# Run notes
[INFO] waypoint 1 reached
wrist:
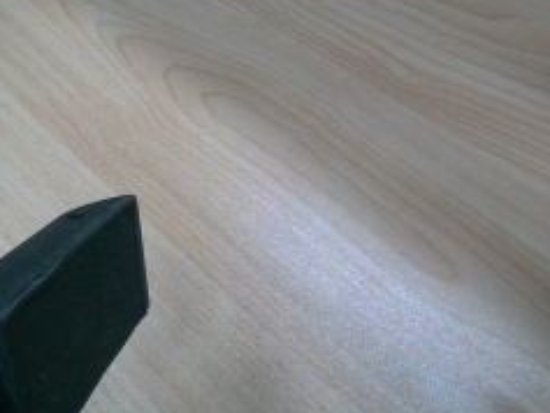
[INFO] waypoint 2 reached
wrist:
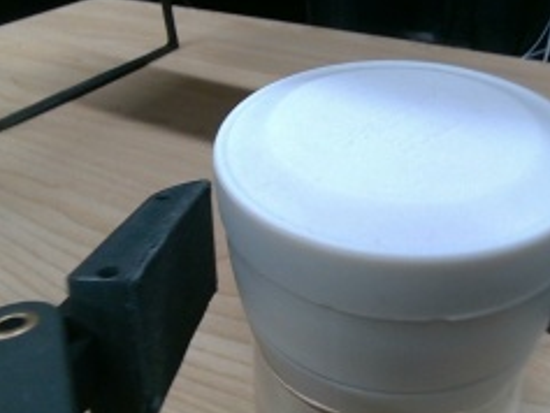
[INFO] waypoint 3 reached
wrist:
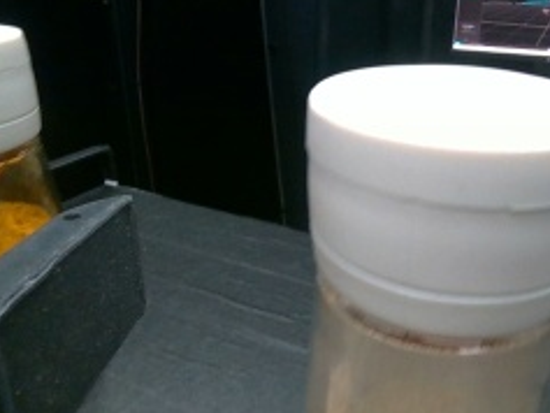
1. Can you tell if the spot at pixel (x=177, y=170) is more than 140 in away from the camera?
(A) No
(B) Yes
A
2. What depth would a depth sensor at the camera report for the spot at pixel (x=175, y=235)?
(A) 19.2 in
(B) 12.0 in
B
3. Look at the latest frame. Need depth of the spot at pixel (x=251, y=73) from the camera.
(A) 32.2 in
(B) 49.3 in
B
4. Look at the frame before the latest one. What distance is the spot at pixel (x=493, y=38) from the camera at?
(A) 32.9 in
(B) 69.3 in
B
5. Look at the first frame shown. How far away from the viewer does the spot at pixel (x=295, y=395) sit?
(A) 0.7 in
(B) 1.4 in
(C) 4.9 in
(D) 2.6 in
C
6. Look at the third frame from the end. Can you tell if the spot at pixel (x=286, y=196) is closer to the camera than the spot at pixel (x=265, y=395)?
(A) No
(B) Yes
A
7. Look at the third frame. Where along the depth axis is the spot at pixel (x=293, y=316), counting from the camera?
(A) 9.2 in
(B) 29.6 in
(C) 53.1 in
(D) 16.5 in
A
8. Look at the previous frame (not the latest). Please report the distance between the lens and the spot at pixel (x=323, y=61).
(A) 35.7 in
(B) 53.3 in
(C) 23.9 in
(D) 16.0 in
D
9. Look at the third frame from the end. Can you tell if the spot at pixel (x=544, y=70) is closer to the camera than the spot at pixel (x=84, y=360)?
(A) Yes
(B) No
B
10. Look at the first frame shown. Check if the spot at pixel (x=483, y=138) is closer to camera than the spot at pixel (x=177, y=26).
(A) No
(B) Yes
B
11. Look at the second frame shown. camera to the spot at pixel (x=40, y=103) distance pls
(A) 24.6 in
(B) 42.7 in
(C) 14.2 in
C
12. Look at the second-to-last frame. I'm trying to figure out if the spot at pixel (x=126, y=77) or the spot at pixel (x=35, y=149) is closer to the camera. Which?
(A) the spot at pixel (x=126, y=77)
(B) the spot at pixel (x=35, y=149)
B
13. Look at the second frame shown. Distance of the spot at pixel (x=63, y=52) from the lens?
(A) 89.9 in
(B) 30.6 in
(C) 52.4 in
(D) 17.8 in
D
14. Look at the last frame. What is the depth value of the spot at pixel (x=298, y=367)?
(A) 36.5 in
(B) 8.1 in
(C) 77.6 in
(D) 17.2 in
B
